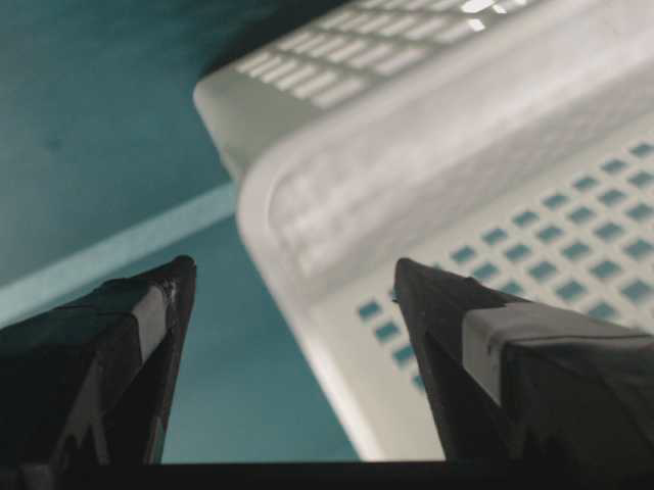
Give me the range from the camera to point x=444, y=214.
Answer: About 11.4 inches.
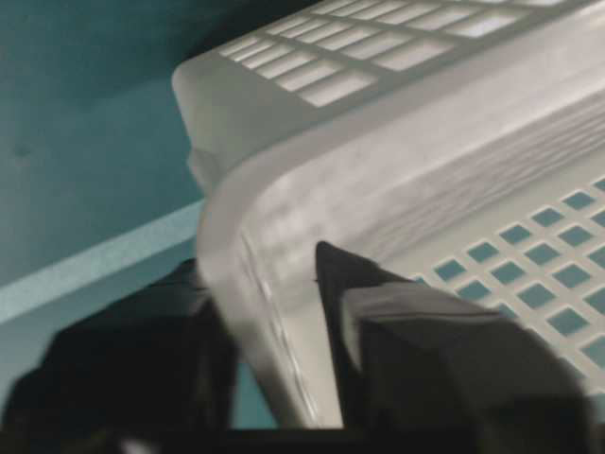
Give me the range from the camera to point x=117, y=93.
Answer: About 7.4 inches.
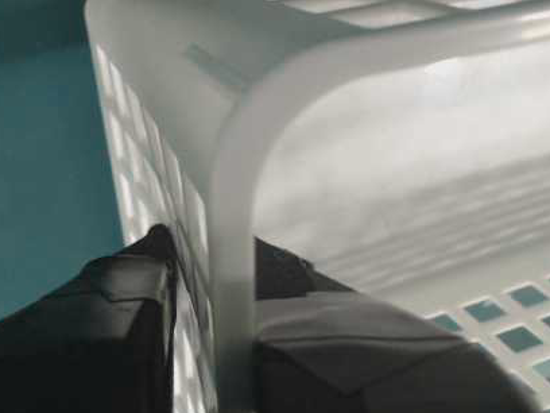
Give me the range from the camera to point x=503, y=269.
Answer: About 10.6 inches.
